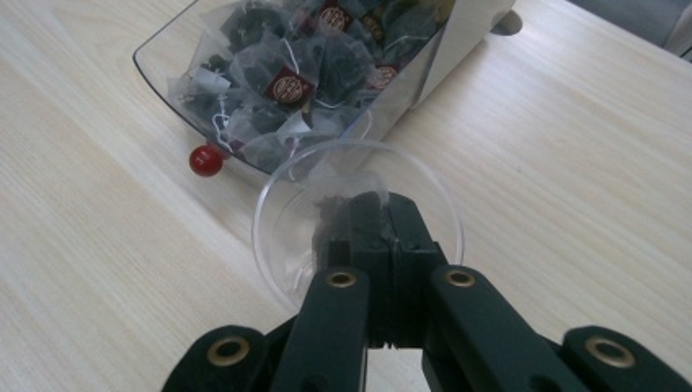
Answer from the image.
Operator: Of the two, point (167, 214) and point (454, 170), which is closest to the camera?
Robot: Point (167, 214), it seems.
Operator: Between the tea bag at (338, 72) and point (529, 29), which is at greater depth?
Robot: That's point (529, 29).
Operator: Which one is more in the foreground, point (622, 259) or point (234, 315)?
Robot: Point (234, 315), I think.
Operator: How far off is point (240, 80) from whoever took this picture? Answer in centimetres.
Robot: Depth: 20.4 centimetres.
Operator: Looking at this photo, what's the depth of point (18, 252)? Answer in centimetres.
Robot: Somewhere near 19.4 centimetres.
